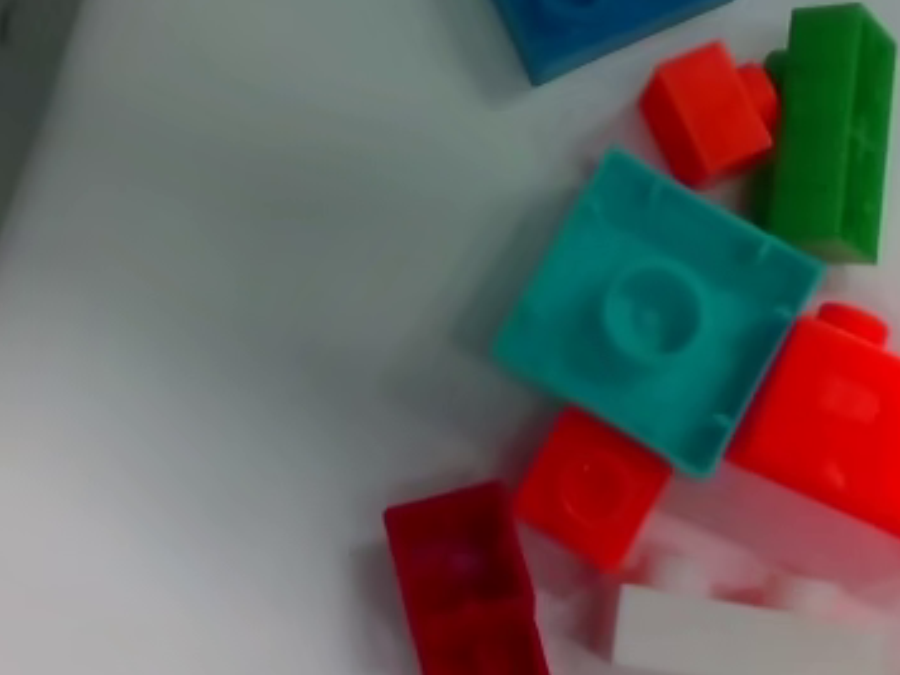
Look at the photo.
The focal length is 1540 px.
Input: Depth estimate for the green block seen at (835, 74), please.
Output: 7.7 inches from the camera.
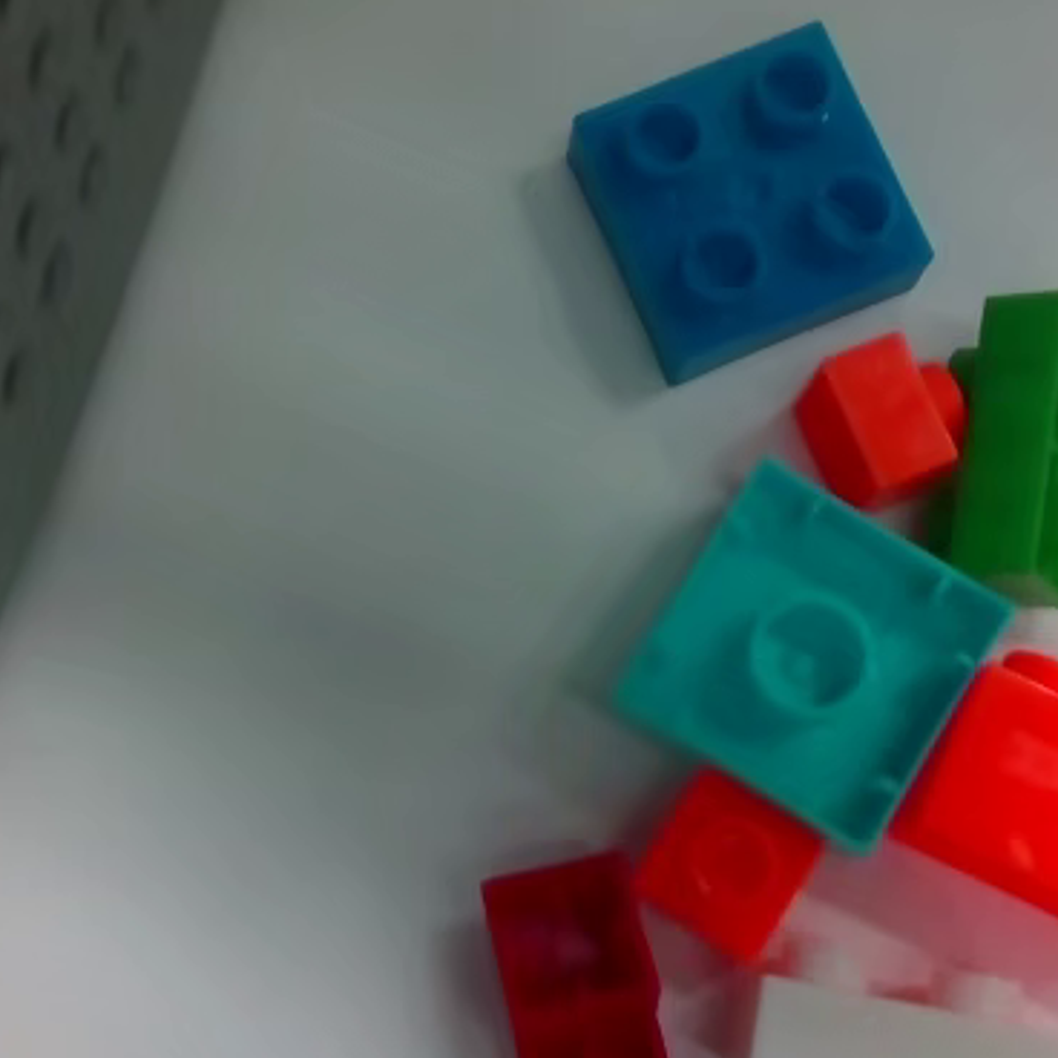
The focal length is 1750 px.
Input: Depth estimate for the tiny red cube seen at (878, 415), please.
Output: 7.3 inches from the camera.
